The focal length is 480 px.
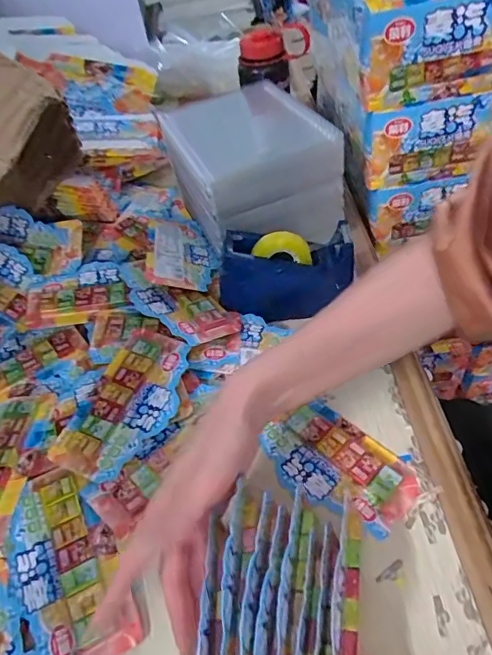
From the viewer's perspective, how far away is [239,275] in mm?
464

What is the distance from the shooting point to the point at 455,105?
1.547ft

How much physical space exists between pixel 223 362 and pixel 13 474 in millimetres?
200

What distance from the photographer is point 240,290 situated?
476 mm

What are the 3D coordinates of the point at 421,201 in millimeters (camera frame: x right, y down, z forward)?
(200, -145, 546)

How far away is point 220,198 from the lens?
462 mm

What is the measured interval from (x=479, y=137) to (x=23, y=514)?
0.555m

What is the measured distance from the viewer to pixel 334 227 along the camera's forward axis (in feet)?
1.803

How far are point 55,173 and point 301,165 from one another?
0.260 meters

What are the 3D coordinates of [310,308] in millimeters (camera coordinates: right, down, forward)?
(67, -19, 494)

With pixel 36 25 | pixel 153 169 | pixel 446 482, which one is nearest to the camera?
pixel 446 482

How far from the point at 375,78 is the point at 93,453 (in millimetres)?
423

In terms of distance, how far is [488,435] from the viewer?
71.9cm

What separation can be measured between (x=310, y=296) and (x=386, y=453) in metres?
0.173

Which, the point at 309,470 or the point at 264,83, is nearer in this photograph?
the point at 309,470

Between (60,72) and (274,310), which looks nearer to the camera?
(274,310)

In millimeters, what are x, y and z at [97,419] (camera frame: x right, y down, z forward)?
(-126, 78, 404)

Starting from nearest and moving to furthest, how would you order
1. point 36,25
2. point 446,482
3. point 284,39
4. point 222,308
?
point 446,482 → point 222,308 → point 284,39 → point 36,25

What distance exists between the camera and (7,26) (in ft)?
2.504

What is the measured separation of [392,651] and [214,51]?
32.47 inches

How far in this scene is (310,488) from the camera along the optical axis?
378mm

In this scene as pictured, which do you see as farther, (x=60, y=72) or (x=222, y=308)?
(x=60, y=72)

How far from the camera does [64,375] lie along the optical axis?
0.457 metres
